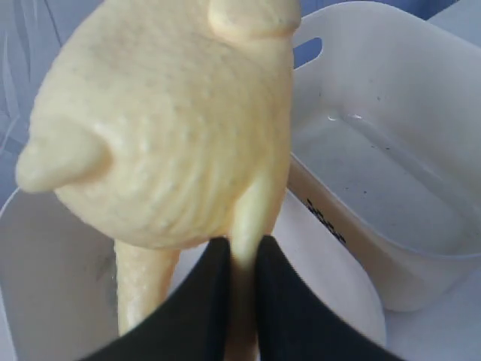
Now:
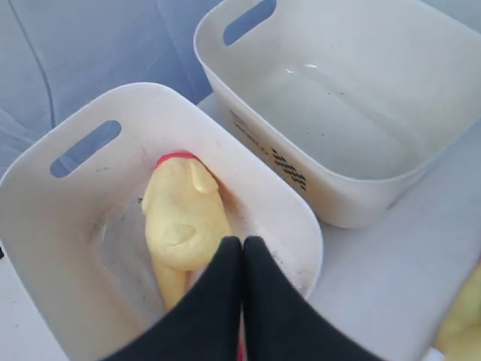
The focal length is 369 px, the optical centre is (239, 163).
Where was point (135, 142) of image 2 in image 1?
hidden
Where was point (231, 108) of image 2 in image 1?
hidden
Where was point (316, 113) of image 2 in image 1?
[359, 167]
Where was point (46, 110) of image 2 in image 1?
hidden
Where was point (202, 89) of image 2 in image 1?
hidden
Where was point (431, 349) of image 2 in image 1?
out of view
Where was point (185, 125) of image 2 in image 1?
hidden
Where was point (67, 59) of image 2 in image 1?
hidden
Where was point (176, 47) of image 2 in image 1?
hidden
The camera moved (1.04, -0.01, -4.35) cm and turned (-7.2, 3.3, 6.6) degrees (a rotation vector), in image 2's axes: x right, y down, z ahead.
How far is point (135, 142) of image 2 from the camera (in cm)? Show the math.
In image 1: hidden, so can't triangulate
Depth ≈ 38.7 cm
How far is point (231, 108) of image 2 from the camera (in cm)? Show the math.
In image 1: hidden, so can't triangulate
Depth ≈ 36.3 cm
